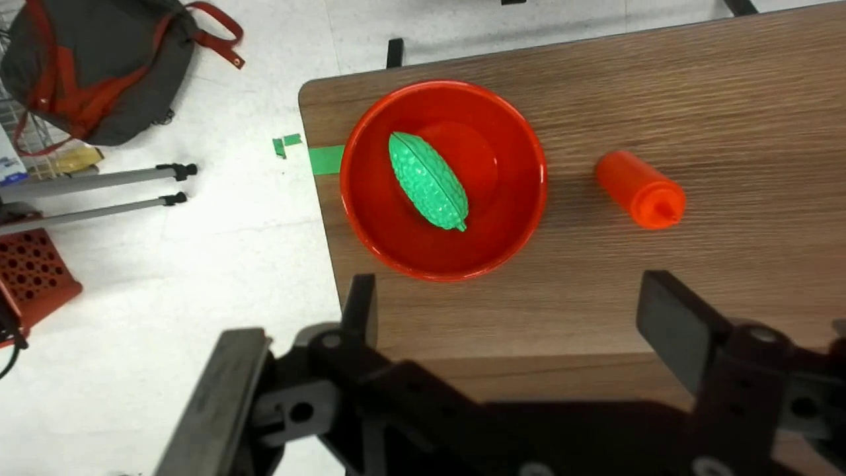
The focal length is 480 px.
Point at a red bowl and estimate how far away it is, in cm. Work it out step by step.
Pixel: (474, 127)
Edge pixels: (340, 180), (546, 180)
Size in the image = 546 - 340 = 206 px
Physical size ≈ 15.5 cm
Distance from the camera = focal length * physical size / size in the image = 480 * 15.5 / 206 = 36.1 cm
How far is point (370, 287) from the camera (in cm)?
14.9
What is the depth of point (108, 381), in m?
1.484
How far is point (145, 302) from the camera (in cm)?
136.6
